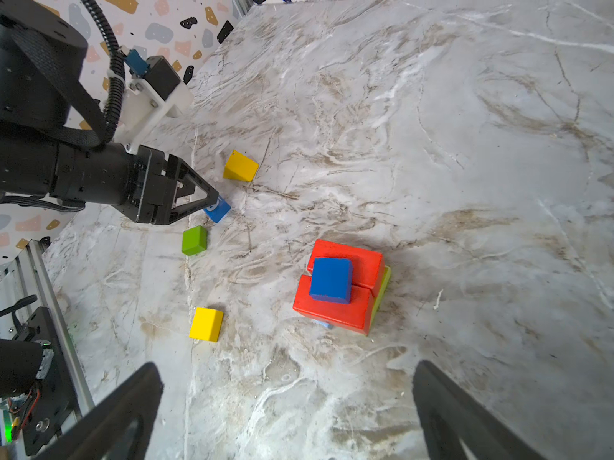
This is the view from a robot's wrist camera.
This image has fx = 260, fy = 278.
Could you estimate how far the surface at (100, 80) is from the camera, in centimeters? About 50.7cm
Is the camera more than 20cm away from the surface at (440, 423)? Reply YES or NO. NO
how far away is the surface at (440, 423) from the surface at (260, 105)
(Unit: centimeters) About 45.3cm
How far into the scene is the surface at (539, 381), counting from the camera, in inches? About 7.5in
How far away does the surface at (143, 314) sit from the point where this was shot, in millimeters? About 328mm
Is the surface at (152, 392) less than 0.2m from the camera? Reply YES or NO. YES
